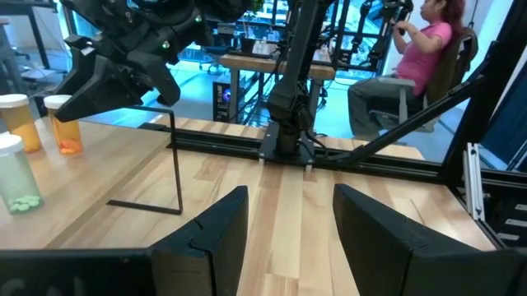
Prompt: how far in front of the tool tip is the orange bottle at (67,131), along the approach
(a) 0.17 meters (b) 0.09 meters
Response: a

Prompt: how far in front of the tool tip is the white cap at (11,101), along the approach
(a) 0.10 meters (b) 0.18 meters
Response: b

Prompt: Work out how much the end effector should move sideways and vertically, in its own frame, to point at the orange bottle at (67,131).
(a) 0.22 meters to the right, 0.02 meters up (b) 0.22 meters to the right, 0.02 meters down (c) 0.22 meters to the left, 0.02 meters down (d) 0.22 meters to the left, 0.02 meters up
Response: c

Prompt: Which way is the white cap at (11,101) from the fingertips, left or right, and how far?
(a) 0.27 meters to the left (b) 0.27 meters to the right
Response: a

